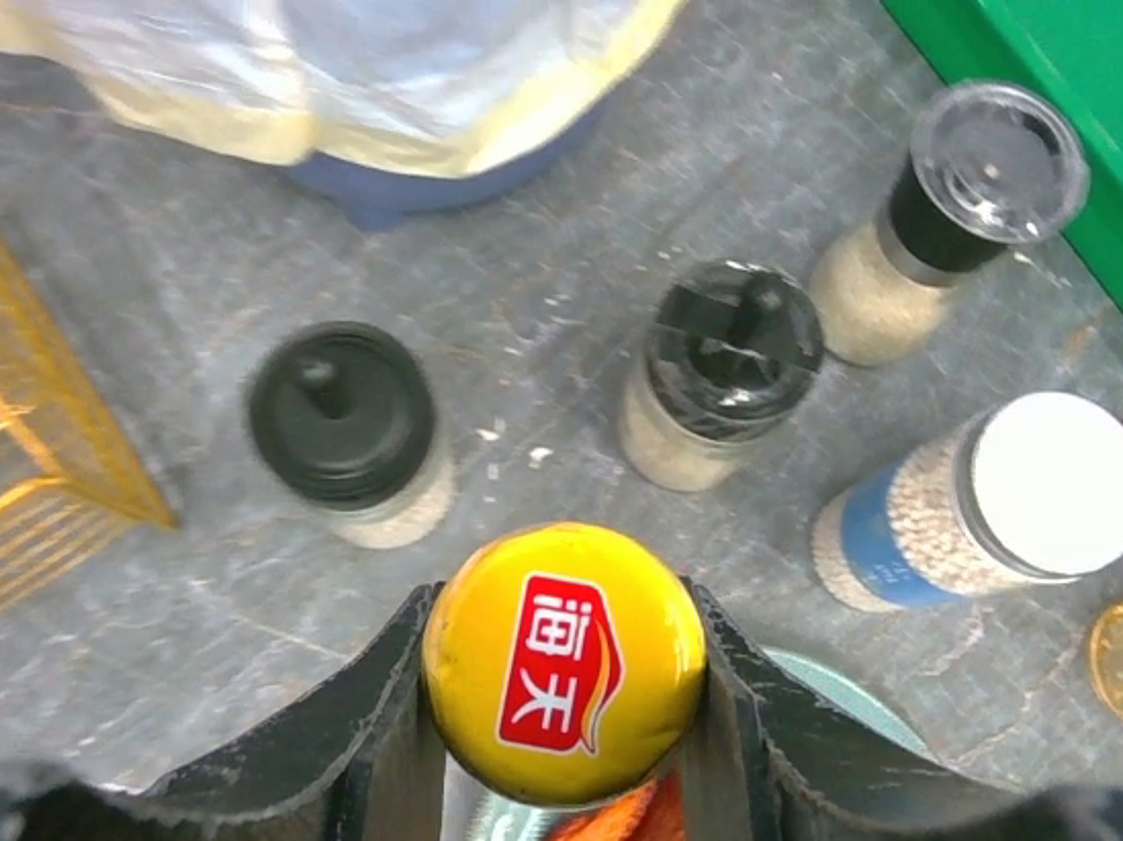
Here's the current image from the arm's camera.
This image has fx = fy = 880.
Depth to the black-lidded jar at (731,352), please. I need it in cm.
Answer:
About 30.5 centimeters.
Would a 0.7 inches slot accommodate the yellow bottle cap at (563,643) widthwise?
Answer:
Nope
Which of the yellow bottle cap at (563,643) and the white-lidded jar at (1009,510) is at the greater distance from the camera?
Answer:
The white-lidded jar, I'd say.
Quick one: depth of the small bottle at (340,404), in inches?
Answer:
It's about 11.3 inches away.
